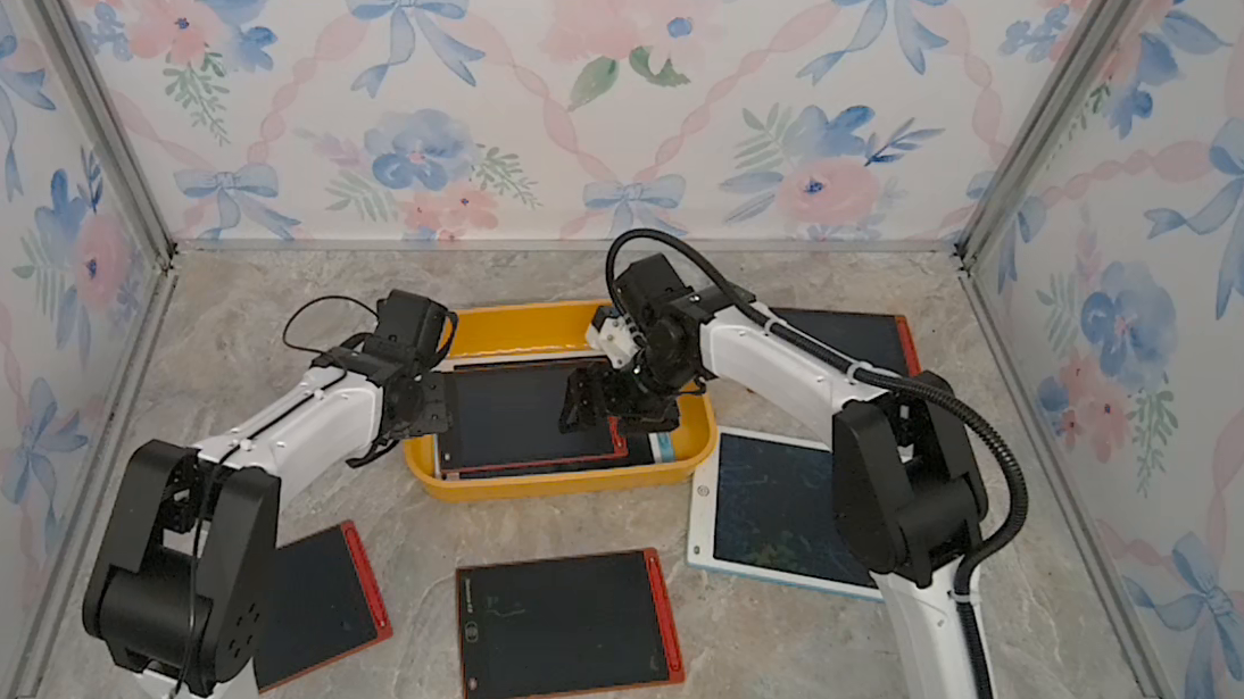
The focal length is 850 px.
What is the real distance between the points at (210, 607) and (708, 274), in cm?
49.5
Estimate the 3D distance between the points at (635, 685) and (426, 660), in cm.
21.2
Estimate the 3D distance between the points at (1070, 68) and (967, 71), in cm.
11.1
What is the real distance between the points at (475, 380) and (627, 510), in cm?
25.6
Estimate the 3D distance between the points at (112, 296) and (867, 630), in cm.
102.0
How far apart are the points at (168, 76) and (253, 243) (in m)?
0.270
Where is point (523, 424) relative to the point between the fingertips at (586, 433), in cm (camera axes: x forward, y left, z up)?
3.4, 7.3, 0.7
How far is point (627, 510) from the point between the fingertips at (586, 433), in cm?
10.0
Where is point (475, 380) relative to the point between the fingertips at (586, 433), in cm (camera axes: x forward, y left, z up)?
8.5, 13.4, 5.8
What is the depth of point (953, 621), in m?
0.620
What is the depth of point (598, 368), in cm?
92.1
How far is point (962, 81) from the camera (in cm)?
106.0
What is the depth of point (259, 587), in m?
0.513
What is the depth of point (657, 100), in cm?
108.2
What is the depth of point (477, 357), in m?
1.108
